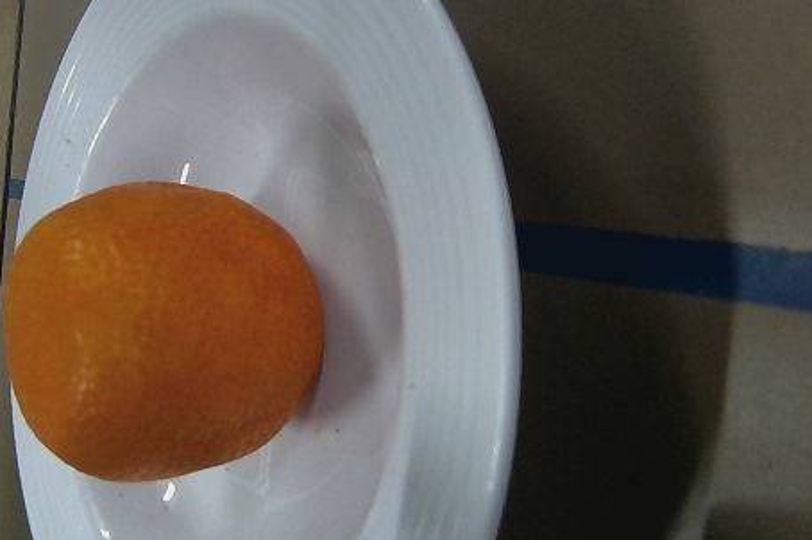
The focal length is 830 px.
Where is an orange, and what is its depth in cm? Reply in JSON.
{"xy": [163, 320], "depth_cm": 17.1}
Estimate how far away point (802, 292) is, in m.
0.130
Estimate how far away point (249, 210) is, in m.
0.203
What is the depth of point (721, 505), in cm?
13.7
